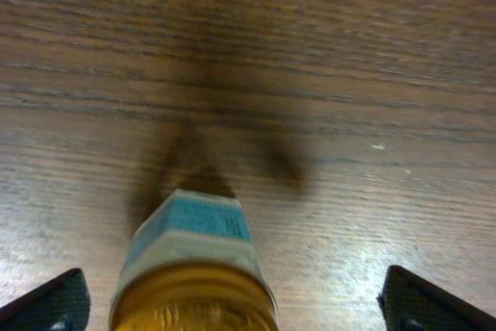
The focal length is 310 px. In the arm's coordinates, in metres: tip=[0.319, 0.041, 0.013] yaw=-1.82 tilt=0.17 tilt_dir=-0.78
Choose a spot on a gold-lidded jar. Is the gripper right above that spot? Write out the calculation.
Gold-lidded jar: pixel (197, 303)
Spot straight below the gripper: (230, 243)
Error right in the image ≈ -0.010 m
Error up in the image ≈ 0.017 m, ignoring height (the point only appears below the landing spot because of the viewpoint)
Image right, in the arm's axes = (cos(yaw), sin(yaw)) = (cos(-1.82), sin(-1.82)) = (-0.247, -0.969)
Image up, in the arm's axes = (-sin(yaw), cos(yaw)) = (0.969, -0.247)
Move = error right × image right + error up × image up = -0.010 × (-0.247, -0.969) + 0.017 × (0.969, -0.247) = (0.019, 0.005) m
New position = tip + move = (0.319, 0.041) + (0.019, 0.005) = (0.338, 0.046) m
Distance to move = √(0.019² + 0.005²) = 0.01965 m
Lined up (within 0.02 m)? 0.01965 < 0.02, so yes
